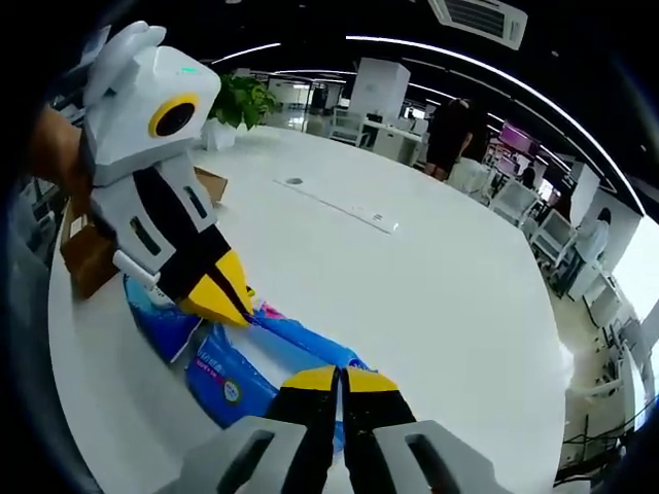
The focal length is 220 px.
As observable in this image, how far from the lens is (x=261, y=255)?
0.275 metres

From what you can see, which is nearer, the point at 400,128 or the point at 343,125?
the point at 343,125

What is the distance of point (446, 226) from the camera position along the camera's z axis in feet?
1.531

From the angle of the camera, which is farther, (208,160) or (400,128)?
(400,128)

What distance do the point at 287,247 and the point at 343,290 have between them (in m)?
0.102

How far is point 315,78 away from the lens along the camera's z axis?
4.311m

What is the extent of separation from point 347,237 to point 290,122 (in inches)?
214.91

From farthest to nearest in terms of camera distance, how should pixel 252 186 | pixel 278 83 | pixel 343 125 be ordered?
pixel 278 83, pixel 343 125, pixel 252 186

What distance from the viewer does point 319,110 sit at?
4.718 meters

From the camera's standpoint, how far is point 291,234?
32.3cm

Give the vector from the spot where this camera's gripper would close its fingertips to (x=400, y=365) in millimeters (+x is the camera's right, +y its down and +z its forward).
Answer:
(50, 46, 70)

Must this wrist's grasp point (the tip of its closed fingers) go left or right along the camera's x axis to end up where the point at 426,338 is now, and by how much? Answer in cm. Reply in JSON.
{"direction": "right", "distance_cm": 9.0}

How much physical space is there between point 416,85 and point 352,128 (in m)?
4.019

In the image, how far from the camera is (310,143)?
0.831m

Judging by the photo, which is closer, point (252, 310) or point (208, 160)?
point (252, 310)

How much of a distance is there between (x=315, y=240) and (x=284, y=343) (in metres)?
0.206

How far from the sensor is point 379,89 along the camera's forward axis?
3.879m

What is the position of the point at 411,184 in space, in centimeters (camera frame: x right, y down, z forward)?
(23.4, -26.1, 64.7)

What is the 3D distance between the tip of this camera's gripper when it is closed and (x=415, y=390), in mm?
105

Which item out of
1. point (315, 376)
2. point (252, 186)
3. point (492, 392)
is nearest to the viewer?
point (315, 376)

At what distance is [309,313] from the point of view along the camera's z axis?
226 mm

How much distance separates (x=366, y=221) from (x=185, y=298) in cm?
34.0

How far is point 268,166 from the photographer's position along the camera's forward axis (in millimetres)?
535

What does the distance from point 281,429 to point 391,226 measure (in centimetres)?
38.9

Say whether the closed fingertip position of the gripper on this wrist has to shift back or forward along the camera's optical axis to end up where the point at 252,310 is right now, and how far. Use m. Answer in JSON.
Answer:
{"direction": "forward", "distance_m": 0.026}

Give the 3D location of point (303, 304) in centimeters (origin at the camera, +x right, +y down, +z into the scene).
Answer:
(-3.9, 4.3, 23.3)

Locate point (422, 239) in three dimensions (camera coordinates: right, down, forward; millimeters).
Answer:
(159, -49, 393)
